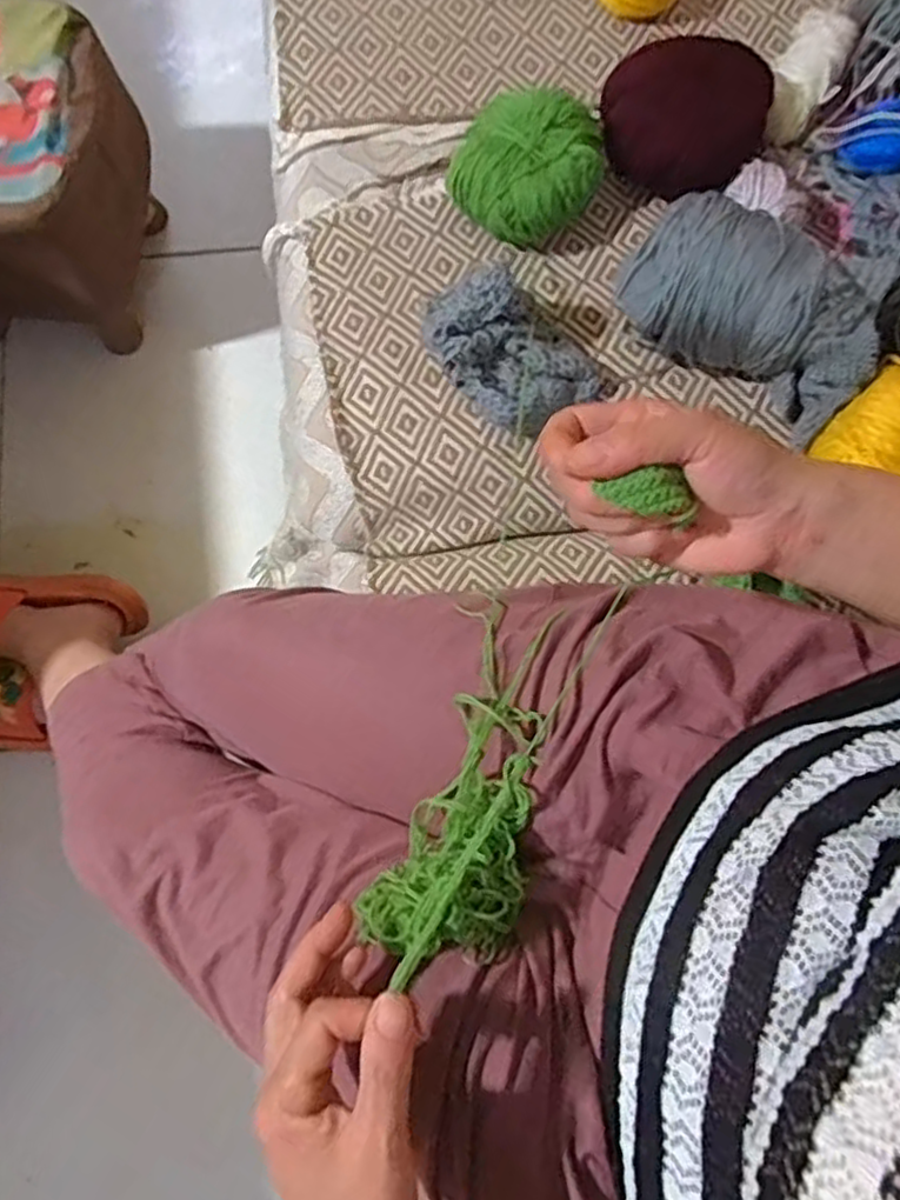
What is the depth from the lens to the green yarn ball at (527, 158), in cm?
52.3
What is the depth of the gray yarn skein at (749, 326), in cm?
49.4
